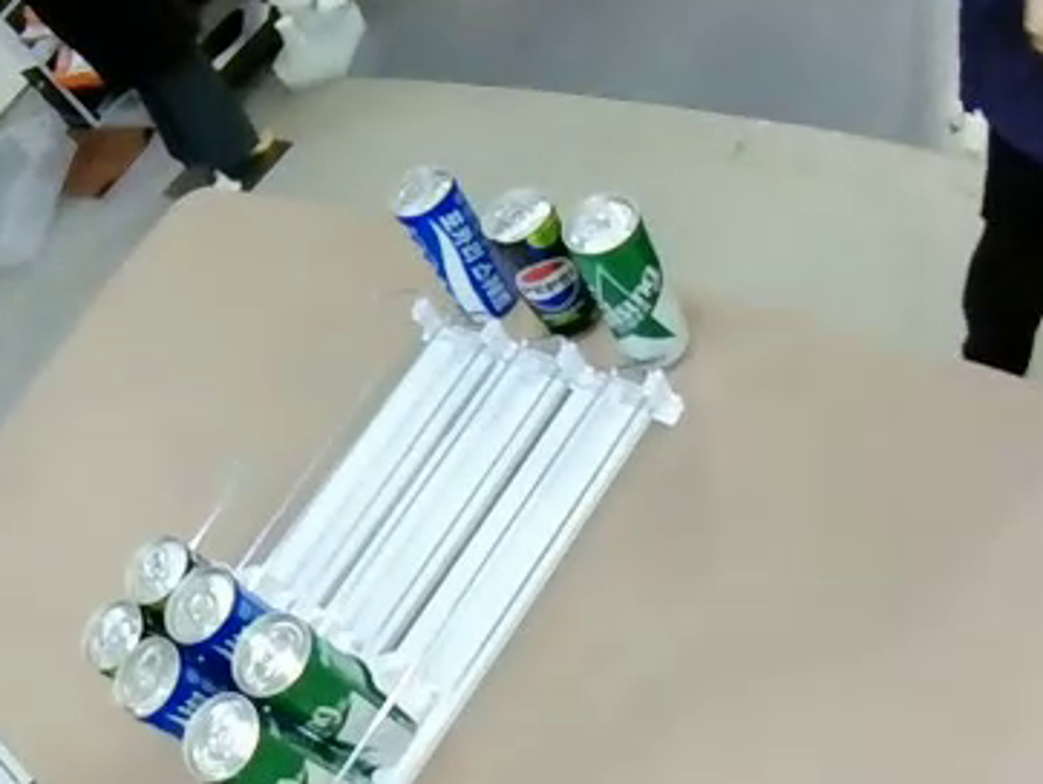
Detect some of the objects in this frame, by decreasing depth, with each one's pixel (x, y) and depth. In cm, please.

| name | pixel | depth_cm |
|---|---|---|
| blue soda can | [430, 203] | 74.1 |
| green soda can | [612, 246] | 63.4 |
| blue soda can | [208, 609] | 61.9 |
| blue soda can | [159, 684] | 60.5 |
| green soda can | [280, 661] | 57.4 |

